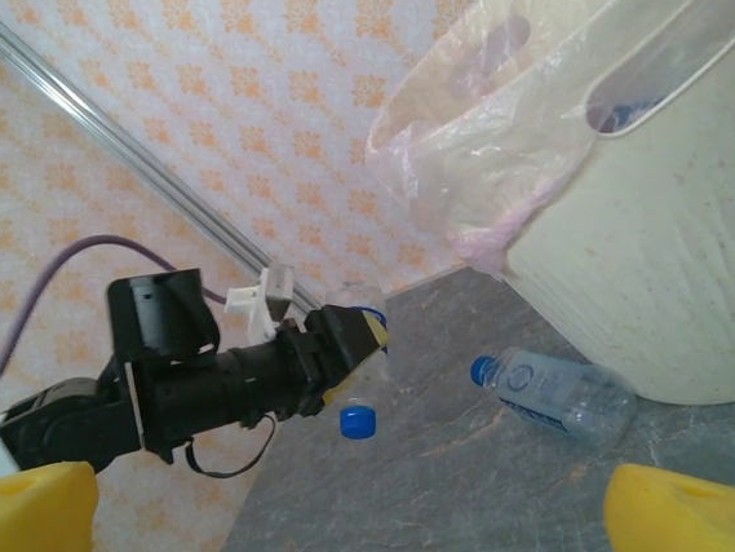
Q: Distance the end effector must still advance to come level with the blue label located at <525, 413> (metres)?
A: 0.292
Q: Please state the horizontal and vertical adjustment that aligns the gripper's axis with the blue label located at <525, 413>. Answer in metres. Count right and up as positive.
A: (0.155, -0.217)
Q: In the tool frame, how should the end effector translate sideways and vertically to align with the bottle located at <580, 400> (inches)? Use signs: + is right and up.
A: (7.1, -6.8)
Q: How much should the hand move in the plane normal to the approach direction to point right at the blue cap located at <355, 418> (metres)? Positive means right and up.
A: (0.003, -0.202)
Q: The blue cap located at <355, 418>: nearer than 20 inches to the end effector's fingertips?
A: Yes.
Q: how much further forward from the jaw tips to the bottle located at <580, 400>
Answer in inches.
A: 9.9
